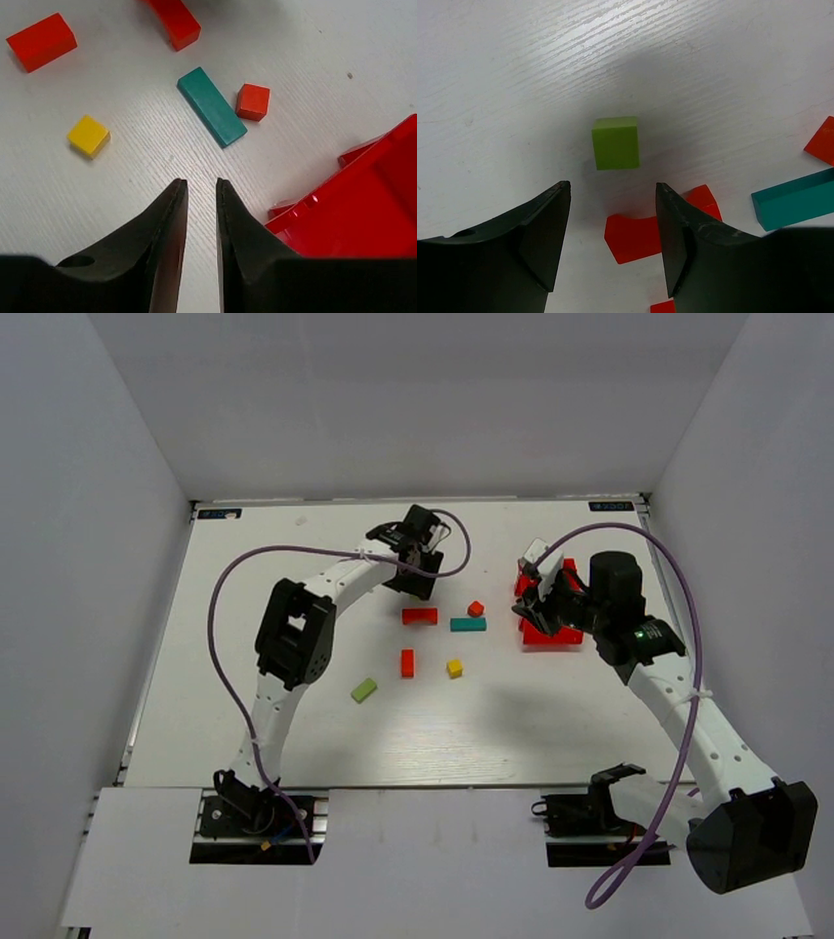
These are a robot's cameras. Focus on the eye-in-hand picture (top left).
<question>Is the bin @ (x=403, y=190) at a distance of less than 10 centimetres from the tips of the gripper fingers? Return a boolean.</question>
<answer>False</answer>
